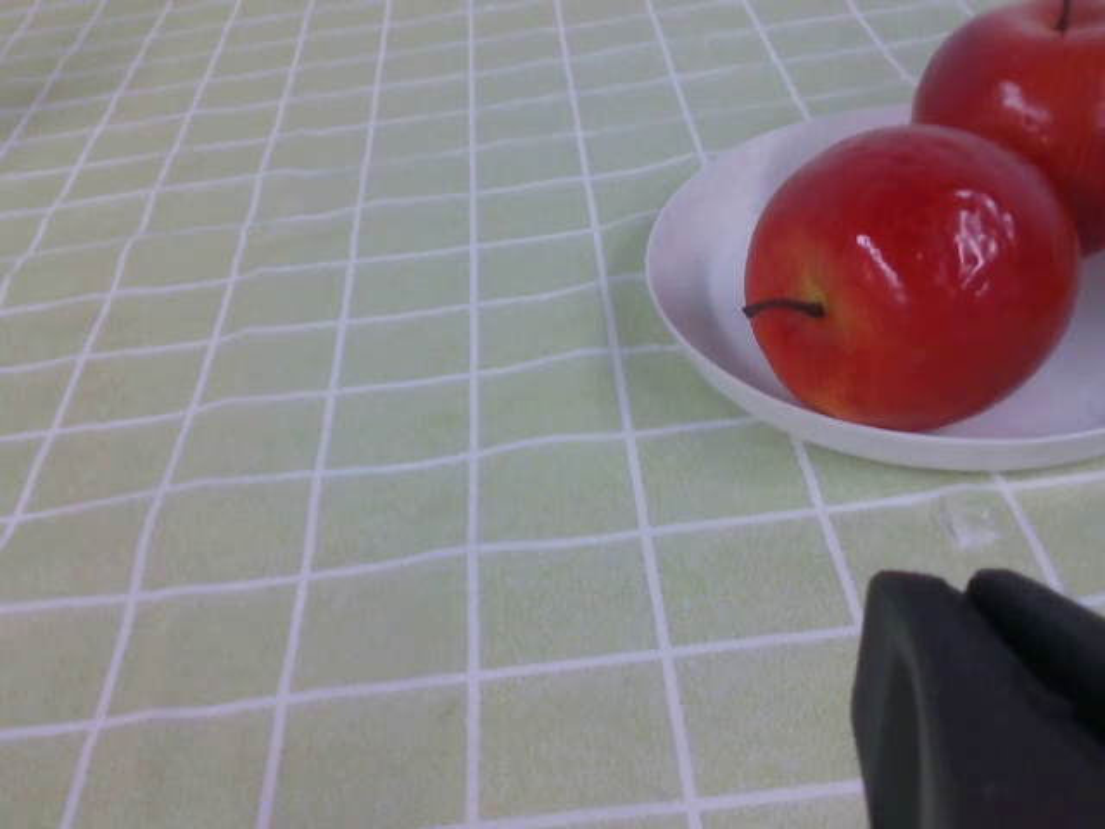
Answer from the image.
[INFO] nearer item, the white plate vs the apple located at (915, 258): The apple.
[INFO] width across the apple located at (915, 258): 8.3 cm.
